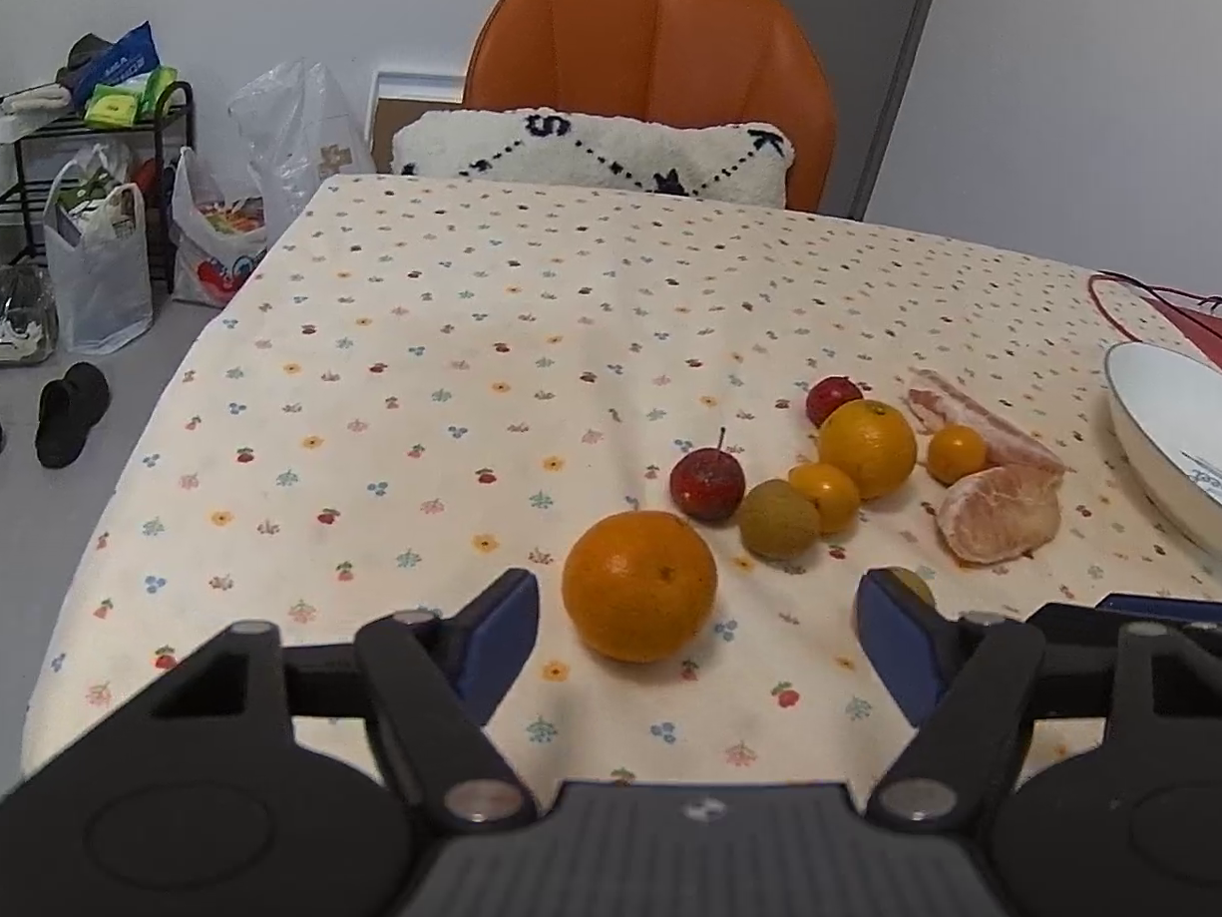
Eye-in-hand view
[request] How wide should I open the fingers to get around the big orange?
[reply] 0.043 m
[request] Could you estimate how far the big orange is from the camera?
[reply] 0.188 m
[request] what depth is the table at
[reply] 0.322 m
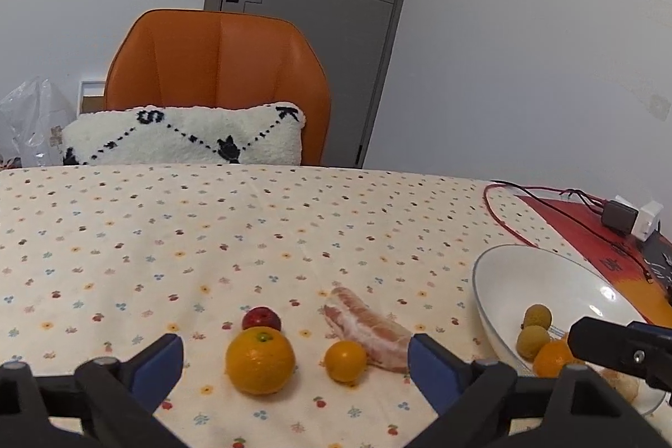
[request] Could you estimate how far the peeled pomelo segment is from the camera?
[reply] 0.266 m
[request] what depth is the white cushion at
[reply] 0.732 m
